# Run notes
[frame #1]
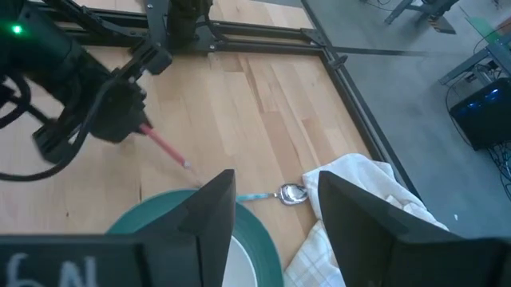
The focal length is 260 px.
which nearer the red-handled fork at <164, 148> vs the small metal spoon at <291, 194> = the red-handled fork
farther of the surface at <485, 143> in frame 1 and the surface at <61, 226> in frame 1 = the surface at <485, 143> in frame 1
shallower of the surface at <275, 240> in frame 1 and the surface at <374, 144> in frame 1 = the surface at <275, 240> in frame 1
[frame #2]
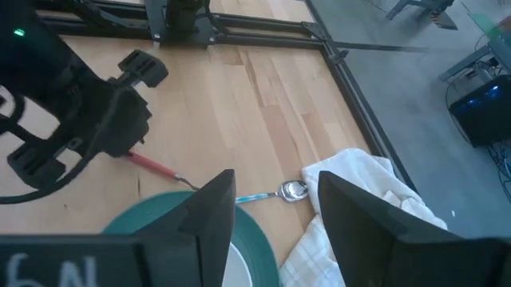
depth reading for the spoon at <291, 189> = 0.44 m
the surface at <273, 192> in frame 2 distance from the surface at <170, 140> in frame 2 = 0.19 m
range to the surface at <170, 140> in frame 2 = 0.42 m
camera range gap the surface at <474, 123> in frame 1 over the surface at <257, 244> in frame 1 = 2.09 m
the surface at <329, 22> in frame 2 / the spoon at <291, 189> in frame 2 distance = 2.52 m
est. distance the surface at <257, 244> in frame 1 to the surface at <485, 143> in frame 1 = 2.93 m
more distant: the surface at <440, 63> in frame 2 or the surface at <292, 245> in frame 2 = the surface at <440, 63> in frame 2
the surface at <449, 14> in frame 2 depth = 3.76 m
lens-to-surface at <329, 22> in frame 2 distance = 2.53 m
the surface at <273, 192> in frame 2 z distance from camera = 0.44 m
